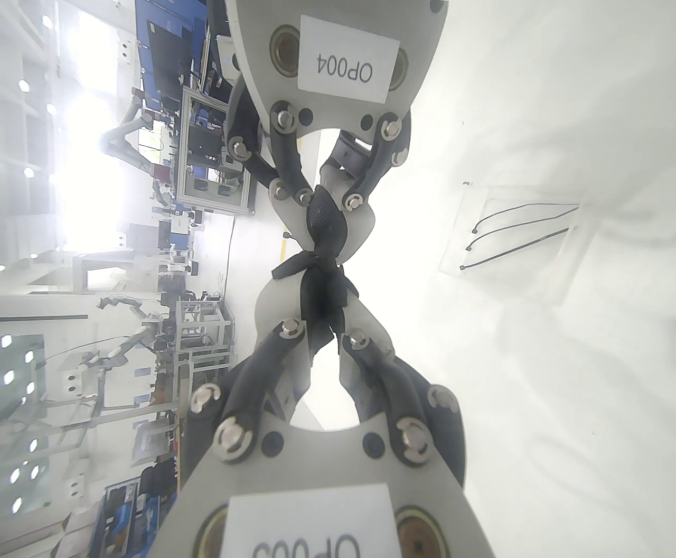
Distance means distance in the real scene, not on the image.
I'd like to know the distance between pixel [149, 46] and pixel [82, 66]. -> 3.50 m
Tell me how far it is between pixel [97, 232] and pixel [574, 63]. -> 6.96 m
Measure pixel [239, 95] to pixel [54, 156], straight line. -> 7.08 m
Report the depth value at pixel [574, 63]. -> 0.21 m
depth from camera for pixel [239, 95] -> 0.09 m
